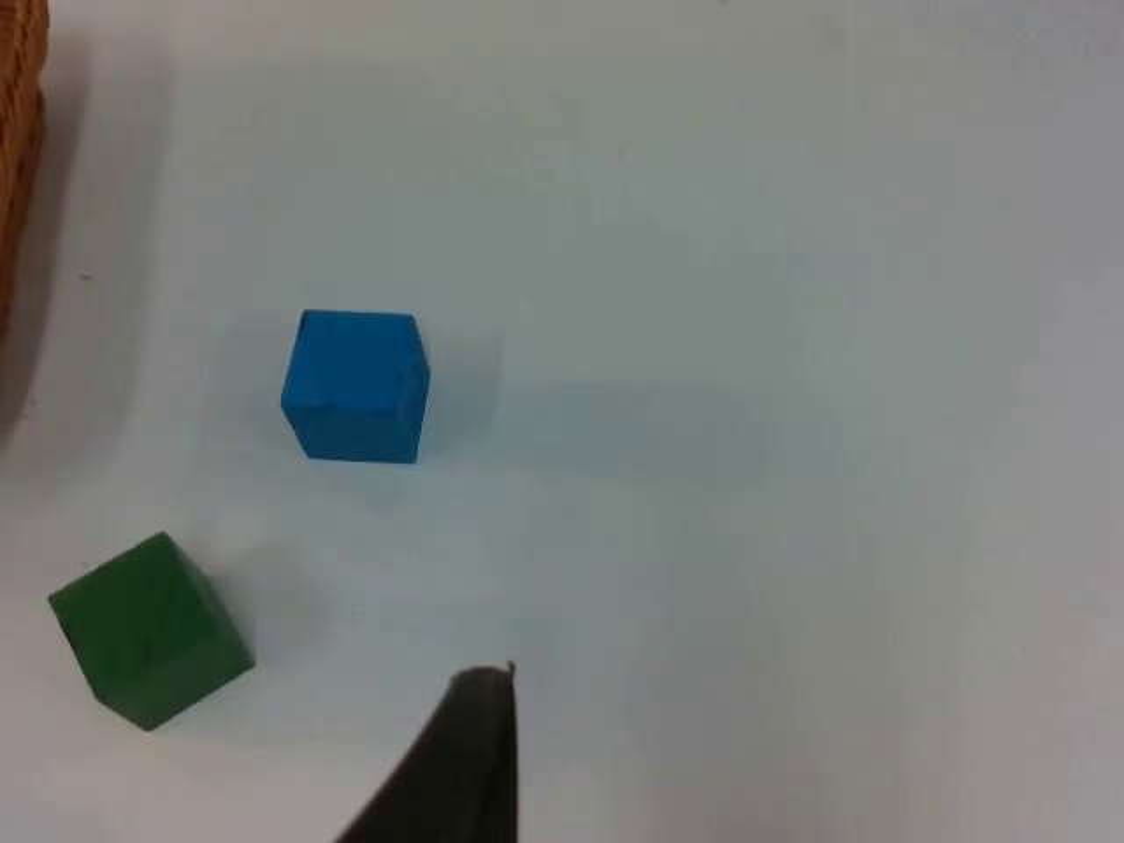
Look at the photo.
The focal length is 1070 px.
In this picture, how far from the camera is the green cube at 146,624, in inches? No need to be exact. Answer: Close to 16 inches.
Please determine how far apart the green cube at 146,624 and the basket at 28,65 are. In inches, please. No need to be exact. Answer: About 12 inches apart.
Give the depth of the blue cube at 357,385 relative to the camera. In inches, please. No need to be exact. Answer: About 18 inches.
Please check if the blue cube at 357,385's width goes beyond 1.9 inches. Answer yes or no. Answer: yes
